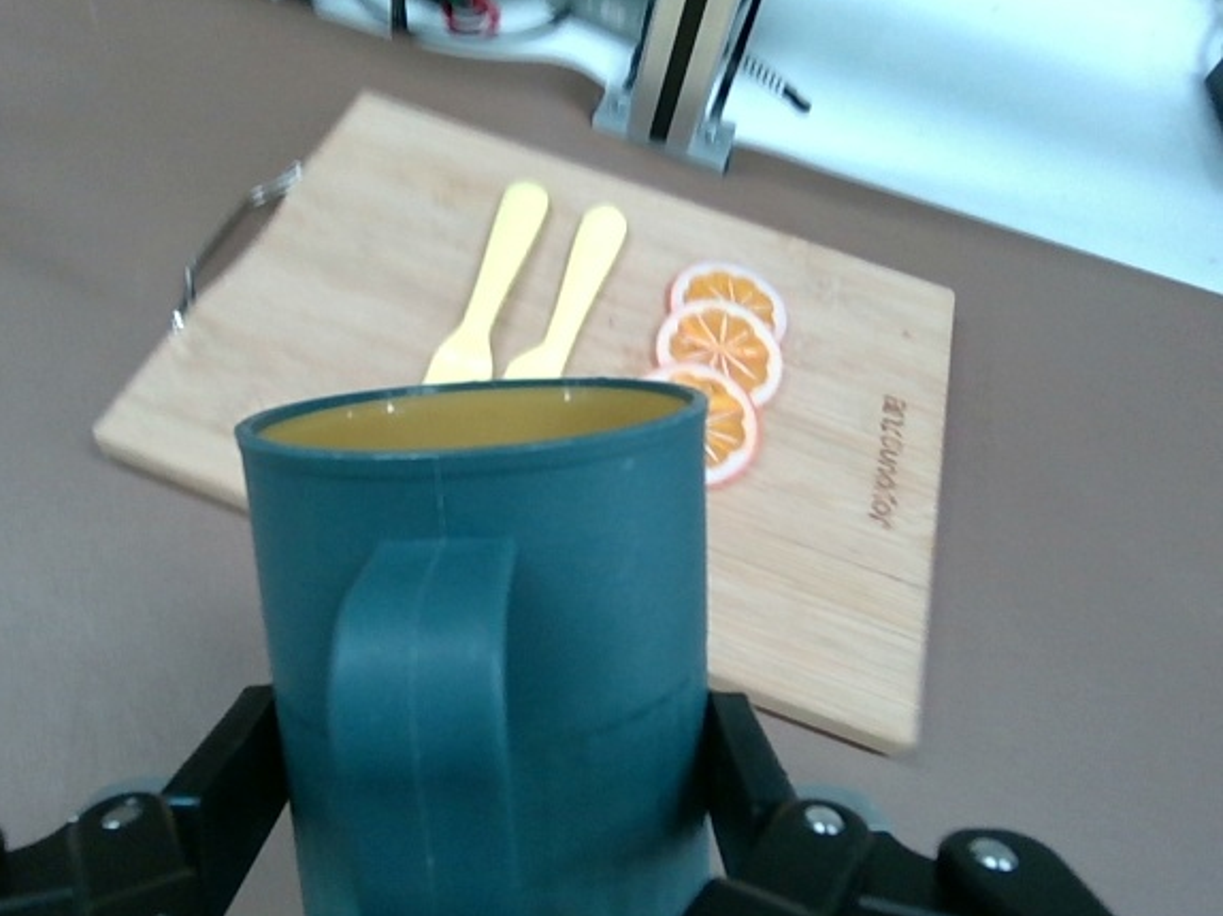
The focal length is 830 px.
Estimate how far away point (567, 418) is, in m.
0.160
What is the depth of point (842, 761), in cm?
29.8
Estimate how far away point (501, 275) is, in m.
0.375
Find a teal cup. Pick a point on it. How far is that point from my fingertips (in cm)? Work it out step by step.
Where the fingertips would meet: at (496, 749), depth ≈ 16.4 cm
Teal cup: at (482, 550), depth ≈ 10.5 cm
Forward = object depth − fingertip depth = 10.5 − 16.4 = -5.9 cm
Right of the fingertips ≈ 0.2 cm
Down from the fingertips ≈ -4.8 cm
Distance = √(forward² + right² + down²) = √((-5.9)² + 0.2² + (-4.8)²) = 7.6 cm
